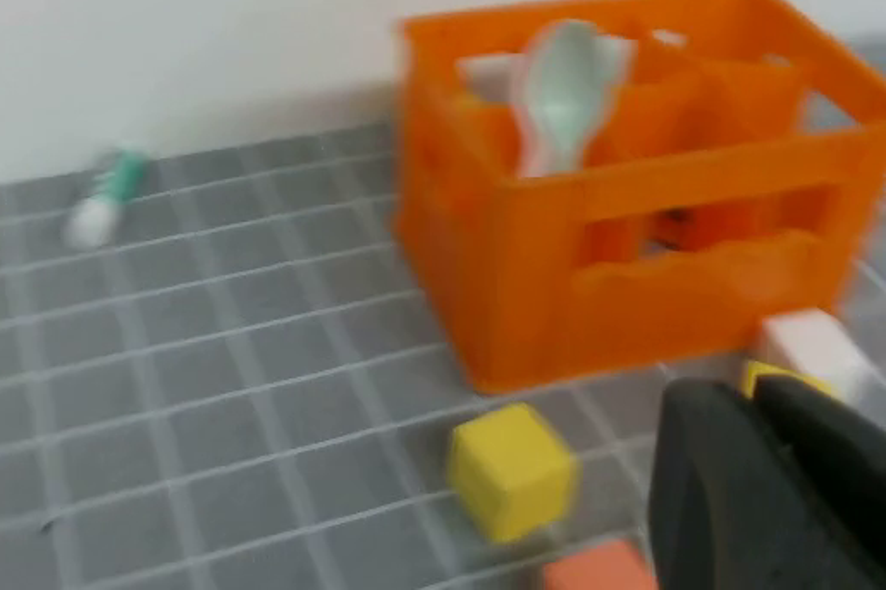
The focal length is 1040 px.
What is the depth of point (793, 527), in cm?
8.1
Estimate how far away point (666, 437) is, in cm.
11.0
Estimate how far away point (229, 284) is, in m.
0.529
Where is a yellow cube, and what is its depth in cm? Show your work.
Position in the image: (510, 470)
Endpoints: (478, 417), (548, 525)
Size in the image = sqrt((548 - 478)^2 + (525 - 417)^2) = 129 px
Actual size: about 5.1 cm
Depth = focal length * actual size / size in the image = 1040 * 5.1 / 129 = 41.1 cm
